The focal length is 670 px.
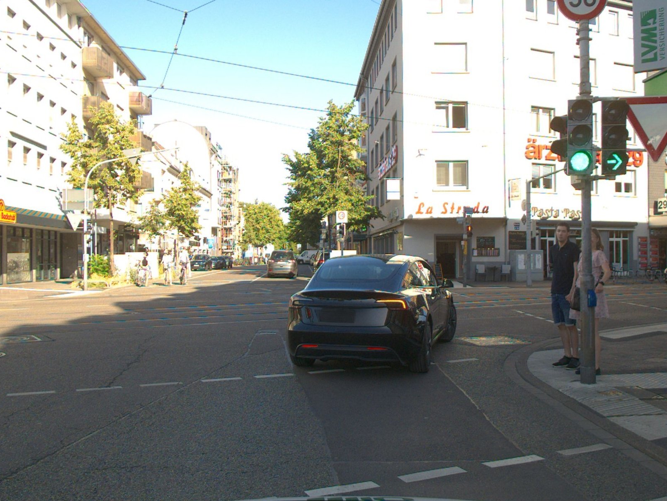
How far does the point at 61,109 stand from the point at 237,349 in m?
33.9

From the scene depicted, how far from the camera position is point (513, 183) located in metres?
37.1

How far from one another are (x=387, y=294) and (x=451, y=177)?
3026cm

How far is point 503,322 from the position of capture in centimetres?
1398

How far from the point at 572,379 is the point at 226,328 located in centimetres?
696

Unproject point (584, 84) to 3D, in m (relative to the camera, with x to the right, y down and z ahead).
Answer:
(2.88, -1.81, 7.75)

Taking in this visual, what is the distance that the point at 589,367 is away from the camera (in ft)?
25.5

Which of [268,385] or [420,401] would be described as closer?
[420,401]

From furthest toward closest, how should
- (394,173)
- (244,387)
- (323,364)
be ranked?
(394,173) > (323,364) > (244,387)

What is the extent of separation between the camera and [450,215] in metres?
37.0

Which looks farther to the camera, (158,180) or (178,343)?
(158,180)

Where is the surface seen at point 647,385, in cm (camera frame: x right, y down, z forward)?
(341, 140, 737)

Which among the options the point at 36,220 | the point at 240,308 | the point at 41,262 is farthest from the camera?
the point at 41,262

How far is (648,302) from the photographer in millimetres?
18692

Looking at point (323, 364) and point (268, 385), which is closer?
point (268, 385)

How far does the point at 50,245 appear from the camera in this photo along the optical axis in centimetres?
3780

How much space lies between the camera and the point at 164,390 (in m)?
7.31

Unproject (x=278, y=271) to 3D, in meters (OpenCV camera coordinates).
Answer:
(-3.43, 1.24, 41.77)

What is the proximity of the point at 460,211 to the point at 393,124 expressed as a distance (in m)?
7.65

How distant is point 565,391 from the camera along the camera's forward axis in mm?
7265

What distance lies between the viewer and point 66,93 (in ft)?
132

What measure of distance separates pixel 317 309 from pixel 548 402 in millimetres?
2763

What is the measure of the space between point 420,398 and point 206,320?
332 inches
